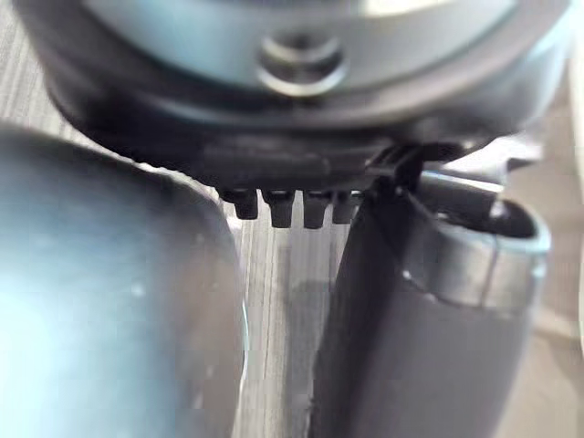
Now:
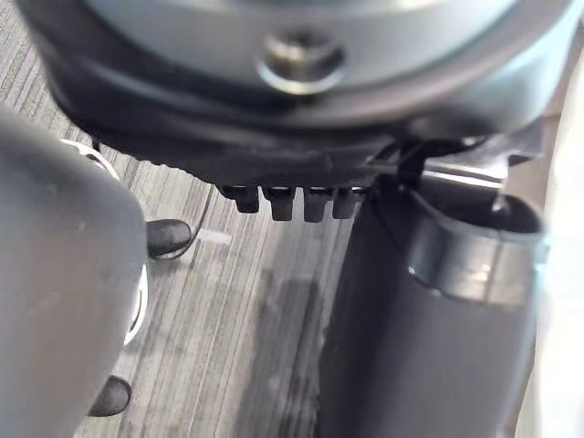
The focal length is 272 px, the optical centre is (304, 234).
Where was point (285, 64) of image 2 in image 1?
moved
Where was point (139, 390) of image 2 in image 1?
hidden
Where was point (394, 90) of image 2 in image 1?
moved
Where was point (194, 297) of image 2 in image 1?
hidden
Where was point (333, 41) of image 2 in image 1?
moved
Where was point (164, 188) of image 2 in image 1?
hidden
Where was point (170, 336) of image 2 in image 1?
hidden
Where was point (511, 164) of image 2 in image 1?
on the gripper
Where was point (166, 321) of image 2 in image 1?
hidden
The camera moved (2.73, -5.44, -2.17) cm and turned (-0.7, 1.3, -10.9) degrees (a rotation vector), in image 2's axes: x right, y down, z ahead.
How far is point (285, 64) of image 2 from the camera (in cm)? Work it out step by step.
Match in image 1: it moved, so can't triangulate
Estimated depth ≈ 4.5 cm
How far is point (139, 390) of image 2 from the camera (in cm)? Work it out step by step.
Match in image 1: hidden, so can't triangulate
Estimated depth ≈ 55.3 cm
